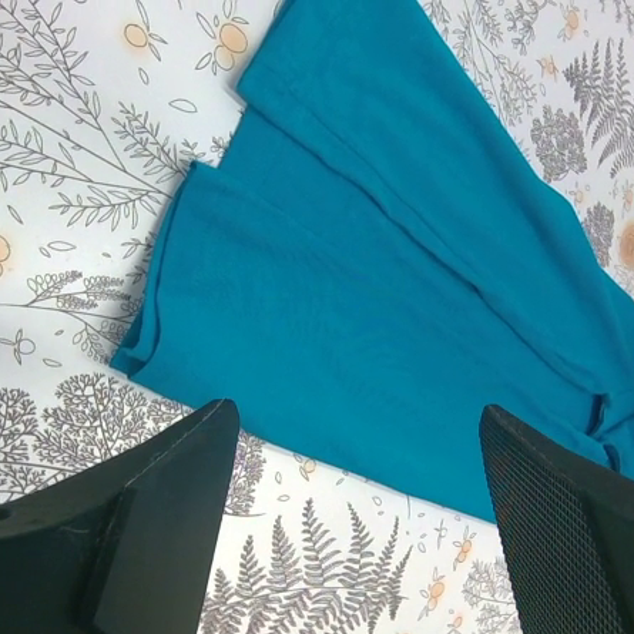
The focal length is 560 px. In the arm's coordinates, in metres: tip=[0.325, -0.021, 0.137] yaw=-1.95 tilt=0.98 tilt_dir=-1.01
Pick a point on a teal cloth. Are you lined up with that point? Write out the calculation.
Teal cloth: at (375, 277)
Where the gripper would land, going straight down: (186, 363)
Gap right in the picture ≈ 0.111 m
Gap up in the picture ≈ 0.035 m
Picture right, in the arm's axes = (cos(yaw), sin(yaw)) = (cos(-1.95), sin(-1.95)) = (-0.370, -0.929)
Picture up, in the arm's axes = (-sin(yaw), cos(yaw)) = (0.929, -0.370)
Move = gap right * picture right + gap up * picture up = 0.111 * (-0.370, -0.929) + 0.035 * (0.929, -0.370) = (-0.009, -0.116) m
New position = tip + move = (0.325, -0.021) + (-0.009, -0.116) = (0.316, -0.137) m
Length of the move = sqrt((-0.009)^2 + (-0.116)^2) = 0.116 m
Lined up (within 0.02 m)? 0.116 >= 0.02, so no
